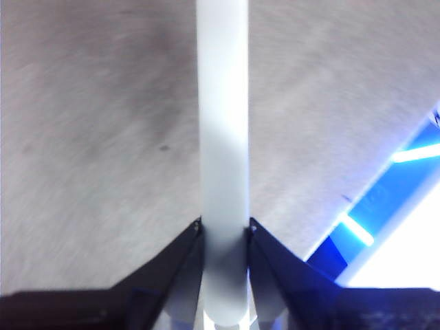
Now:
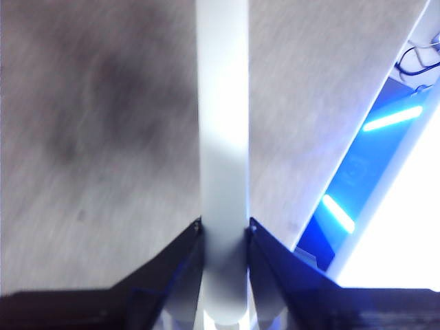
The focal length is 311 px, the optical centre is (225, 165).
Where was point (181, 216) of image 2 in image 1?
[249, 166]
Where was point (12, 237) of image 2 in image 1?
[98, 153]
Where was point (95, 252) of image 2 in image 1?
[168, 181]
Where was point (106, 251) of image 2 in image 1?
[177, 183]
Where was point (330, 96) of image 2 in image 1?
[405, 89]
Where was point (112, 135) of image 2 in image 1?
hidden
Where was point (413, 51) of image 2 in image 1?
out of view
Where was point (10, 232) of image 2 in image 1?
[98, 148]
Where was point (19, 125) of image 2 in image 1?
[130, 59]
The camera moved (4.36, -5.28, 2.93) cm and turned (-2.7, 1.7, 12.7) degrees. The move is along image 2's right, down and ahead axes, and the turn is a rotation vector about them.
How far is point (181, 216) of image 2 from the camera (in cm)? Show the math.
Match in image 1: (249, 166)
Lens distortion: small
With the camera's turn undone = (249, 166) rotated by (2.7, -1.7, -12.7) degrees = (238, 147)
Shift in y = 147 − 216 = -69 px
Pixels from centre = 147 − 165 = -18 px
Depth = (focal length × move down − pixels from centre × move ahead) ÷ shift = (311 × (-5.28) − (-18) × 2.93) ÷ (-69) = (-1642.08 − (-52.74)) ÷ (-69) = -1589.34 ÷ (-69) = 23.0 cm
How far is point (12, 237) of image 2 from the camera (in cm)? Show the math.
Match in image 1: (98, 153)
Lens distortion: small
With the camera's turn undone = (98, 153) rotated by (2.7, -1.7, -12.7) degrees = (86, 168)
Shift in x = 86 − 12 = 74 px
Pixels from centre = 86 − 225 = -139 px
Depth = (focal length × move right − pixels from centre × move ahead) ÷ shift = (311 × 4.36 − (-139) × 2.93) ÷ 74 = (1355.96 − (-407.27)) ÷ 74 = 1763.23 ÷ 74 = 23.8 cm
